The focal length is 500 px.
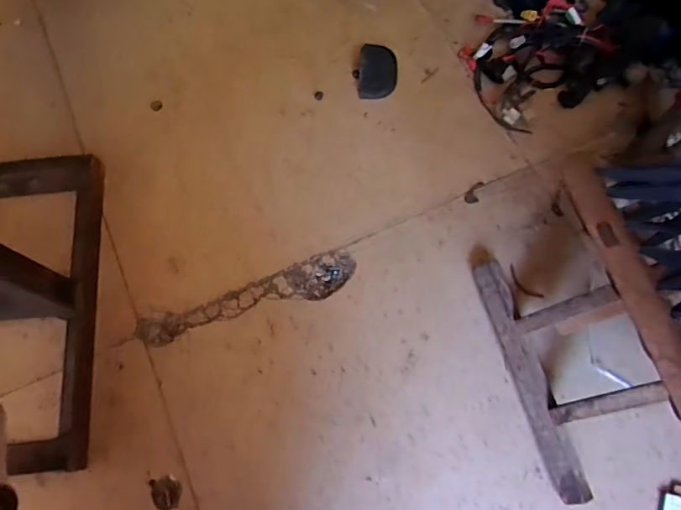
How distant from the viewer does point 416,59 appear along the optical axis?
81.3 cm

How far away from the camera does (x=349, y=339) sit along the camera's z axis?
0.662m

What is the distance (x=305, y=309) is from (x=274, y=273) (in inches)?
2.71

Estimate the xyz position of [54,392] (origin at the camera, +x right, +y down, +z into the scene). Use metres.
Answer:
(-0.372, 0.179, 0.652)

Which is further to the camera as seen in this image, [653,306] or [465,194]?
[465,194]

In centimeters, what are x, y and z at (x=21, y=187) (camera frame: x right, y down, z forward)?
(-47.0, -10.0, 73.8)

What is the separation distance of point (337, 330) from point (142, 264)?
0.290 m

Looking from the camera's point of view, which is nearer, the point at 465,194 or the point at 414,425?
the point at 414,425

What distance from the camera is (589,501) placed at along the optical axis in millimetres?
587

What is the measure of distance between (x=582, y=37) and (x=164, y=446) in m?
0.836

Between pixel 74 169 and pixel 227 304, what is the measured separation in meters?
0.317

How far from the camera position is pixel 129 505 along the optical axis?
60.4cm

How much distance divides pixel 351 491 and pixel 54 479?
362 mm

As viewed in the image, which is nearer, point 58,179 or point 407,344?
point 407,344

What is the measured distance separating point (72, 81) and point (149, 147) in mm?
194

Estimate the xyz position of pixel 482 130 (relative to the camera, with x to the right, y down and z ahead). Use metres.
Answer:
(0.212, -0.186, 0.749)

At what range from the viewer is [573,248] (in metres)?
0.676

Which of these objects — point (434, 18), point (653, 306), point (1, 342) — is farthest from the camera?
point (434, 18)

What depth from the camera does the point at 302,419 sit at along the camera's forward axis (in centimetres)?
63.6

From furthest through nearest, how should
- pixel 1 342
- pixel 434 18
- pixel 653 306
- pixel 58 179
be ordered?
pixel 434 18 → pixel 58 179 → pixel 1 342 → pixel 653 306

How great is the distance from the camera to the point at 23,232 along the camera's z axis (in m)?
0.711

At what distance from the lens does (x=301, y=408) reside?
25.18 inches

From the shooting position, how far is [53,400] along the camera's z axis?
0.649 m
